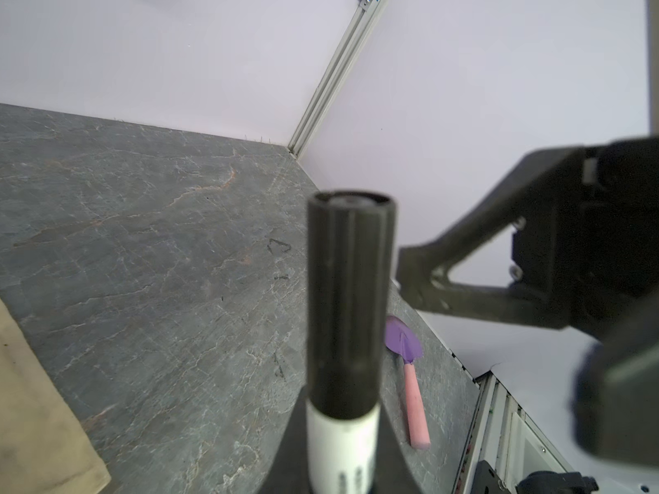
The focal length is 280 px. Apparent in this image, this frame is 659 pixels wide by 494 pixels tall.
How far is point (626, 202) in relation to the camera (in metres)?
0.091

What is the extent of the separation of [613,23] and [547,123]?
14.9cm

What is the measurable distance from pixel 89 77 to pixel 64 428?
1.429ft

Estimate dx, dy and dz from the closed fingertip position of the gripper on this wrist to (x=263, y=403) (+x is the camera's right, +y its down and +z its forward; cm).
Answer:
(-7.1, 10.9, 21.1)

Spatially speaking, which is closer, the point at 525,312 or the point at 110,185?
the point at 525,312

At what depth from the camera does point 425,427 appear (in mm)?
373

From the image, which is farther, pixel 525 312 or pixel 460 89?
pixel 460 89

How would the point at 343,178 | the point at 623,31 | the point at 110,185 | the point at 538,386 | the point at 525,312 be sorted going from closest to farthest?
the point at 525,312 < the point at 110,185 < the point at 623,31 < the point at 538,386 < the point at 343,178

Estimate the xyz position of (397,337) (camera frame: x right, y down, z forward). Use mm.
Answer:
(115, 142, 469)

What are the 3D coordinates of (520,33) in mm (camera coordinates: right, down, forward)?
(343, -358, 488)

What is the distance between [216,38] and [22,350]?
49.6 cm

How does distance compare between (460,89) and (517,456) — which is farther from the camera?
(460,89)

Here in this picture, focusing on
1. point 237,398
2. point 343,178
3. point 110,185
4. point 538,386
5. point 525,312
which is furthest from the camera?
point 343,178

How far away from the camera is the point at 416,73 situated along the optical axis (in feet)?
1.957

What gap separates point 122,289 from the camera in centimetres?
29.9

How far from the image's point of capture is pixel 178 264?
1.160 feet

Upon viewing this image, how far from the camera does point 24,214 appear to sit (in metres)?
0.293

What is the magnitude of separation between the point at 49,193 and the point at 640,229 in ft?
1.590

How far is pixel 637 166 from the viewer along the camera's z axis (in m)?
0.086

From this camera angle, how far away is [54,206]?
0.315 metres

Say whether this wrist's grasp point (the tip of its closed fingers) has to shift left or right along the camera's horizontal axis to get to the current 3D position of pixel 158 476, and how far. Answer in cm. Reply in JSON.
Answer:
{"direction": "left", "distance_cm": 13.7}

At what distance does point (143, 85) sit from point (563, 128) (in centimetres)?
71.9

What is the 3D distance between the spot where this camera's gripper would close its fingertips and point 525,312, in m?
0.077

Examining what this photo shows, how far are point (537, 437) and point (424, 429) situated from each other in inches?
13.85

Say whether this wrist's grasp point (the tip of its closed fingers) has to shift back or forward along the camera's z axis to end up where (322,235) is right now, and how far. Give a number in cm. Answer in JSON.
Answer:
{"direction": "back", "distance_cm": 4.9}

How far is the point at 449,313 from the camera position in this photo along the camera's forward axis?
0.092m

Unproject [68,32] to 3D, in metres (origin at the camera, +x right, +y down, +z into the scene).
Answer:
(-0.344, -0.264, 0.366)
